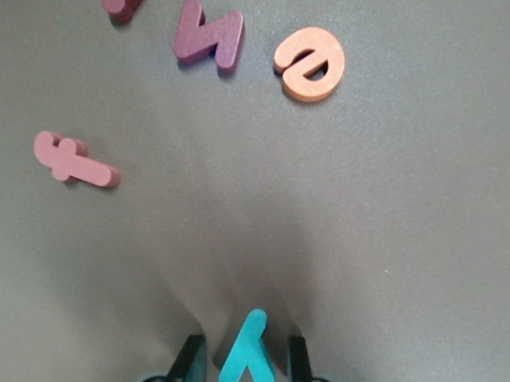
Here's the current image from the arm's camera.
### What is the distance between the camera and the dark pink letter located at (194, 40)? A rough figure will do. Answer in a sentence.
It's roughly 14 centimeters from the lens.

